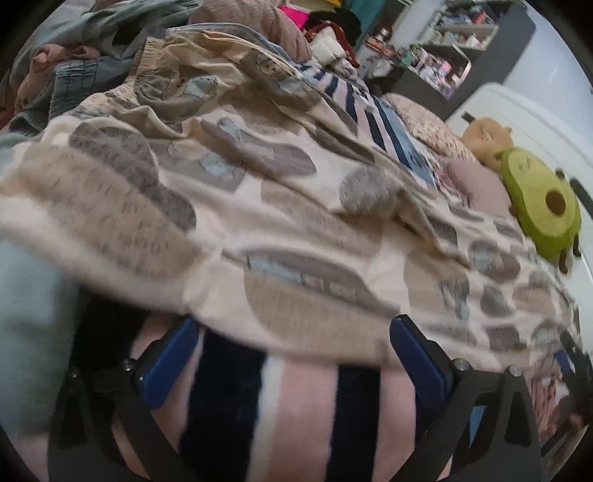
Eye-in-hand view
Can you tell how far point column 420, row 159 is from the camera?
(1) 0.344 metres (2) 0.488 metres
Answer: (2)
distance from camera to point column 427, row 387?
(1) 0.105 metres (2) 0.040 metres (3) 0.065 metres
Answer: (3)
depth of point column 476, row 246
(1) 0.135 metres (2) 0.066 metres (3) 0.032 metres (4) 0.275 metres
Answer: (4)
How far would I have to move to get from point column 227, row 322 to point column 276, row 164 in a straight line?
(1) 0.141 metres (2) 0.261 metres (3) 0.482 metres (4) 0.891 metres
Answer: (1)
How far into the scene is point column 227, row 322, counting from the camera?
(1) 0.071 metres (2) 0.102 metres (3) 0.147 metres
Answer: (2)
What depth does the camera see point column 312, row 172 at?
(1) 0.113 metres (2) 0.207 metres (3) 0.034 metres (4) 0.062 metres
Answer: (2)
